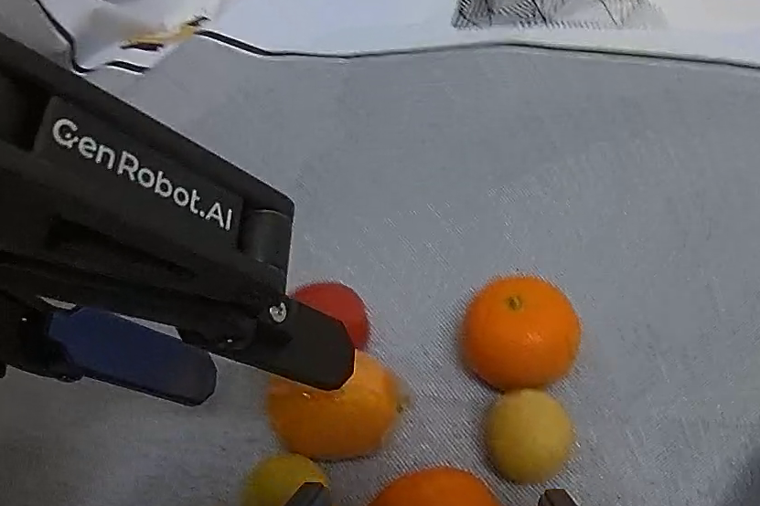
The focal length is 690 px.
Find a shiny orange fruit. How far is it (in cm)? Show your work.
Position in the image: (347, 423)
Edge pixels: (273, 431), (404, 390)
Apparent size = √((404 − 273)² + (431 − 390)²) = 137 px
True size ≈ 4.2 cm
Distance = focal length × true size / apparent size = 690 × 4.2 / 137 = 21.2 cm
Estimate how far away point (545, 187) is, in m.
0.277
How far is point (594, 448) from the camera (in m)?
0.210
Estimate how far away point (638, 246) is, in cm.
25.5
